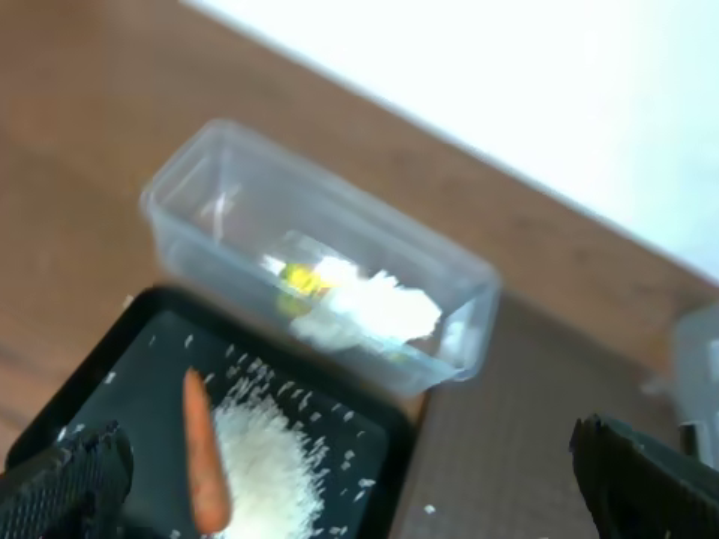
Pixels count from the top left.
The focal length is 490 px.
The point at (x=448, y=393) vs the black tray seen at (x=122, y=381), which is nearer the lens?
black tray seen at (x=122, y=381)
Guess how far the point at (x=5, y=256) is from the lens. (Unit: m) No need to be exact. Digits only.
0.43
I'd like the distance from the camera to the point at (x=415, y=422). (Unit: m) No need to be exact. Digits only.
0.47
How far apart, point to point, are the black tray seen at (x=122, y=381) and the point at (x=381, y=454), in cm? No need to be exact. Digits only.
24
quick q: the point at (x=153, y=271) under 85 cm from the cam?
yes
